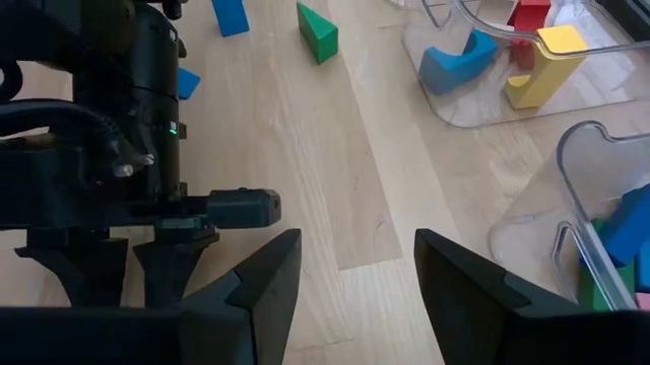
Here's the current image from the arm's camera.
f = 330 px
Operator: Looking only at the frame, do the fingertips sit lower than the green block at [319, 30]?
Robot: yes
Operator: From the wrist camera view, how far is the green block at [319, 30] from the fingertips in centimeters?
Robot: 25.9
